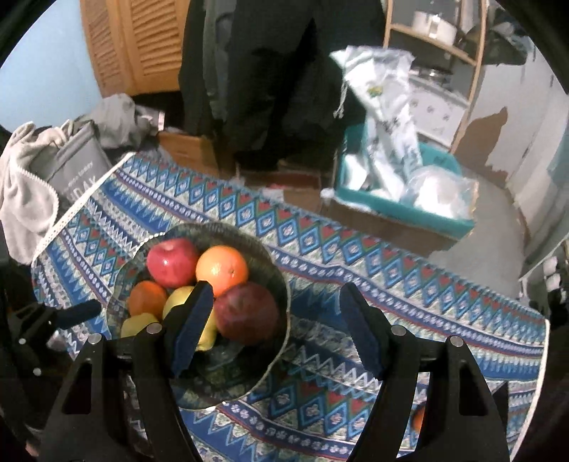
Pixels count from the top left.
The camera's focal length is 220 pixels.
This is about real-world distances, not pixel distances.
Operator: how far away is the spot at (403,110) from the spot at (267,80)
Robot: 335 millimetres.
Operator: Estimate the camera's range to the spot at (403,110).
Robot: 416 millimetres.
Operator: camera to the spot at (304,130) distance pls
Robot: 533 millimetres.
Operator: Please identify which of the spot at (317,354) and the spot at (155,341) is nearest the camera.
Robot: The spot at (155,341).
